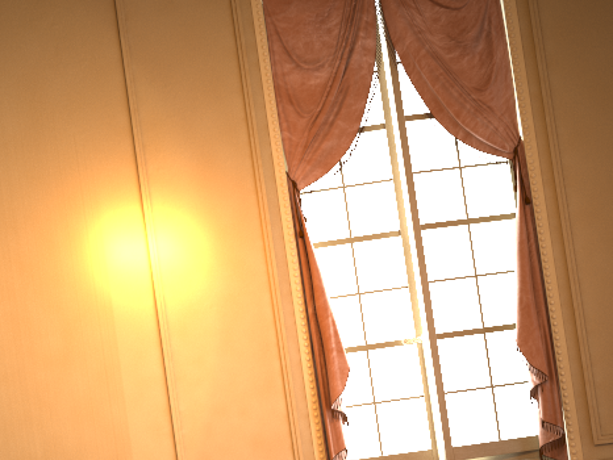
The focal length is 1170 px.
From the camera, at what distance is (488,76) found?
665cm

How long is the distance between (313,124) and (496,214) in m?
1.16

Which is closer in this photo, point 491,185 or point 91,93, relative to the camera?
point 91,93

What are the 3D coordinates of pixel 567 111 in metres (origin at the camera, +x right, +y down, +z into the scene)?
(1.40, -0.62, 6.56)

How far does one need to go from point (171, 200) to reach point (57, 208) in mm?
645

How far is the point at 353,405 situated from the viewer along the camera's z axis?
21.7 feet

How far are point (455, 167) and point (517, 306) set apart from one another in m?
0.90

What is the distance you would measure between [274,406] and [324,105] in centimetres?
168

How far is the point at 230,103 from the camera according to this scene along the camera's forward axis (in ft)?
21.5

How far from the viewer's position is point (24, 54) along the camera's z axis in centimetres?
612

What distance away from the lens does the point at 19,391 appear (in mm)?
5679

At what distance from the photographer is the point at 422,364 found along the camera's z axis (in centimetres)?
664

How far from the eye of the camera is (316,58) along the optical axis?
22.0 feet

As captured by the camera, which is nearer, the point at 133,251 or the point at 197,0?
the point at 133,251

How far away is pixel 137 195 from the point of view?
6.27m

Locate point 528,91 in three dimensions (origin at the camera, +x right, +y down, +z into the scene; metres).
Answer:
(1.20, -0.74, 6.62)

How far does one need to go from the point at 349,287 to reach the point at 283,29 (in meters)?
1.48

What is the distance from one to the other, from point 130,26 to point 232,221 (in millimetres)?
1178

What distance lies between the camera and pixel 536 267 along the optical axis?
21.2 ft

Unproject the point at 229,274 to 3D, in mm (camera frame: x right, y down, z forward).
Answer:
(-420, 239, 6377)

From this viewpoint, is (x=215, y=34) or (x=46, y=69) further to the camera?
(x=215, y=34)
